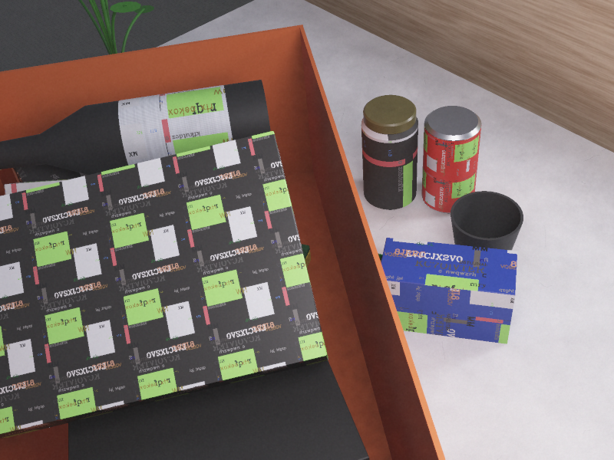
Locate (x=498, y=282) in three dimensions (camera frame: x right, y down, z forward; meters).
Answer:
(0.192, 0.053, 0.786)

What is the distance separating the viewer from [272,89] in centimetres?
95.3

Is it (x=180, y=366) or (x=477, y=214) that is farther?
(x=477, y=214)

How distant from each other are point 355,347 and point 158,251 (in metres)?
0.28

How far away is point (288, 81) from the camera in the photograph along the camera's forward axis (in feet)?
3.11

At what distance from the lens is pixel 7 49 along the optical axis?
2.66 meters

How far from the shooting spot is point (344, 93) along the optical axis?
3.872 feet

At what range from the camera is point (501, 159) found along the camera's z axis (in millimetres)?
1044

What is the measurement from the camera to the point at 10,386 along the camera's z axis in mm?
620

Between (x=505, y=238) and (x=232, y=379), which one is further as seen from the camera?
(x=505, y=238)

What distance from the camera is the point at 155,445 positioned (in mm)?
619

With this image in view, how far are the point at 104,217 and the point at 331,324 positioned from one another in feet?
1.02

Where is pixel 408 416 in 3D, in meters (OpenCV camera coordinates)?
(0.077, 0.142, 0.595)

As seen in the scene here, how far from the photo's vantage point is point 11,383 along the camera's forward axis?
24.43 inches

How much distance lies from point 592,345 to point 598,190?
248mm

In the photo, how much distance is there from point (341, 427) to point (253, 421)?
7.2cm

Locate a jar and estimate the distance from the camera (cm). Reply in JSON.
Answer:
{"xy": [390, 152], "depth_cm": 91.8}

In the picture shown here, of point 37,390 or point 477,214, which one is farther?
point 477,214

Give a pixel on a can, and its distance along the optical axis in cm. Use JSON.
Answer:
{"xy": [450, 156], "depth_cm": 91.0}
